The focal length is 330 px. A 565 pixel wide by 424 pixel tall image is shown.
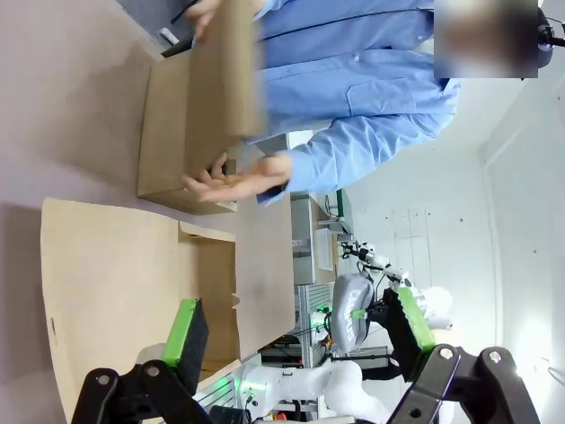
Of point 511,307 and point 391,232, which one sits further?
point 391,232

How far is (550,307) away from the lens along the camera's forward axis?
2.160 meters

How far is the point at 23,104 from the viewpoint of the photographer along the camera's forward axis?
0.861 feet

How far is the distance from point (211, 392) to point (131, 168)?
692 mm

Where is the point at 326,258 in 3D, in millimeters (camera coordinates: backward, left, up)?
(-2390, -327, -343)

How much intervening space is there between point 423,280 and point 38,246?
3934mm

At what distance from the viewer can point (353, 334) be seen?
0.795 m

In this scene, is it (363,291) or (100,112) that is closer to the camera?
(100,112)

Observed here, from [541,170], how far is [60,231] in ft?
11.174

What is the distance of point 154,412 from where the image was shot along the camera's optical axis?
0.085 meters

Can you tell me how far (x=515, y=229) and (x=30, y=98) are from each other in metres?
3.898

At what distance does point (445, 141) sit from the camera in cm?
360.3

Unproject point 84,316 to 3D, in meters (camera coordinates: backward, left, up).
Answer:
(-0.251, 0.182, -0.096)

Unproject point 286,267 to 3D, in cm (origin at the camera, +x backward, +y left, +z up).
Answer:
(-114.2, -1.3, -19.5)

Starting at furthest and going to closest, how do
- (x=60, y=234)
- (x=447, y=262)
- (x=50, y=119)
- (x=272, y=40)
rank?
(x=447, y=262) > (x=272, y=40) > (x=50, y=119) > (x=60, y=234)

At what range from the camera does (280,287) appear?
1.064m

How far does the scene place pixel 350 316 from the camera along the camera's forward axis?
78.5 cm

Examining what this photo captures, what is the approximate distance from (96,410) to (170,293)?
330 mm

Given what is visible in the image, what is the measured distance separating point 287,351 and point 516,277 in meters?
2.575

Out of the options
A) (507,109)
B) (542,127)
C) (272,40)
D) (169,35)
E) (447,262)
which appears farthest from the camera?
(447,262)

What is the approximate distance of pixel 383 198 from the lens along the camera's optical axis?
390.7cm

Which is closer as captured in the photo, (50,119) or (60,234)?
(60,234)

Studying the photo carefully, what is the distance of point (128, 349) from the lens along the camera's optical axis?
292mm
